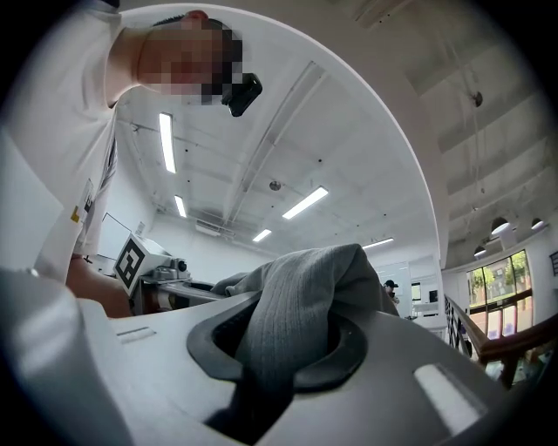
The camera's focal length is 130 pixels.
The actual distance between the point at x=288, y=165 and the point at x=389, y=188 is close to 2.7 m.
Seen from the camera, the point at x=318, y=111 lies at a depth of 1.7 m.
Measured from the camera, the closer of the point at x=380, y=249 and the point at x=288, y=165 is the point at x=288, y=165.
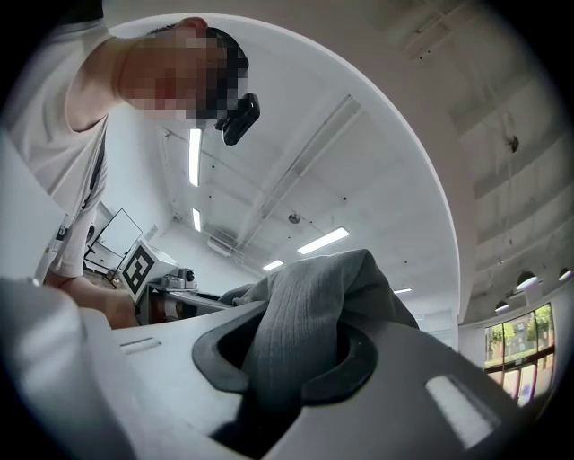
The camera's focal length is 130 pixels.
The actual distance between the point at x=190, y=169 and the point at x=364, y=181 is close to 3.2 m.
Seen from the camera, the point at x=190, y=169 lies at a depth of 2.1 m.
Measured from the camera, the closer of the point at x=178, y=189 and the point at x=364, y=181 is the point at x=364, y=181.
